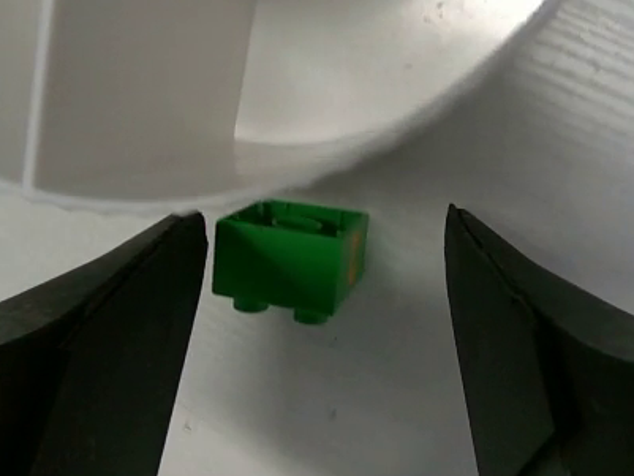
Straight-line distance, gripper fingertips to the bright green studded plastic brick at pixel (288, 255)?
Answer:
That's about 1.1 centimetres.
